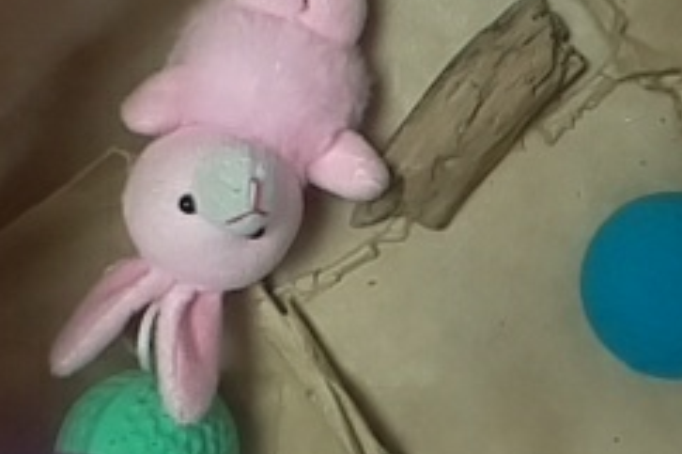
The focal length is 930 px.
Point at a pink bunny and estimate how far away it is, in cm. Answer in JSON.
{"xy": [252, 108], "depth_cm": 19.3}
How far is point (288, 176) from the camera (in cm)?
19.7
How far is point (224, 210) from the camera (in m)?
0.184
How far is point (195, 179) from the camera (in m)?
0.185
